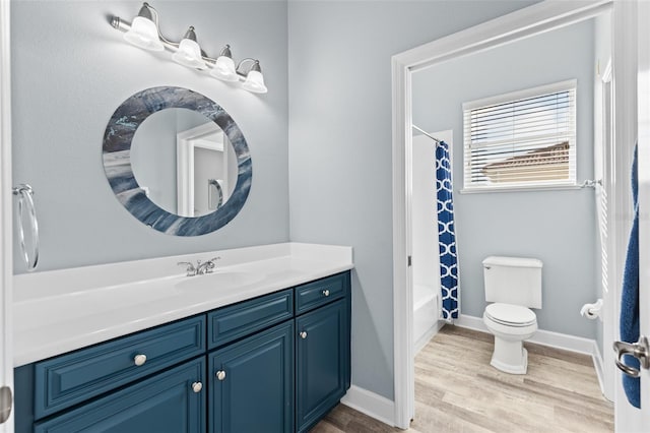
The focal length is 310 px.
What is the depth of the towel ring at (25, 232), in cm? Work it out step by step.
Endpoints: (23, 183), (31, 271)
Real size ≈ 28.4 cm
Size in the image = √((31 − 23)² + (271 − 183)²) = 88 px
Distance = focal length × real size / size in the image = 310 × 28.4 / 88 = 100.0 cm
